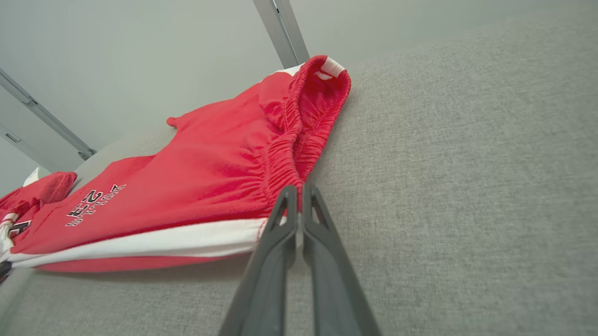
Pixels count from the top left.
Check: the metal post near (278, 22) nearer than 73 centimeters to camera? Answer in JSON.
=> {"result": true}
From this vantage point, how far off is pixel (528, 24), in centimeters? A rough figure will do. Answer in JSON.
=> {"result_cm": 23}
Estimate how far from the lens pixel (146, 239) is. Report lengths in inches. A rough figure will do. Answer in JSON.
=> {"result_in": 7}
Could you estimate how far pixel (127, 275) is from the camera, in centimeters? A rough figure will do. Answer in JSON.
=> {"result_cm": 19}
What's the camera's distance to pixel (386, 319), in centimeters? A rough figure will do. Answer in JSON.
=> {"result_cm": 11}
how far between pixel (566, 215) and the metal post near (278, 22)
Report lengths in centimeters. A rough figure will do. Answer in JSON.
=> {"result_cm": 60}
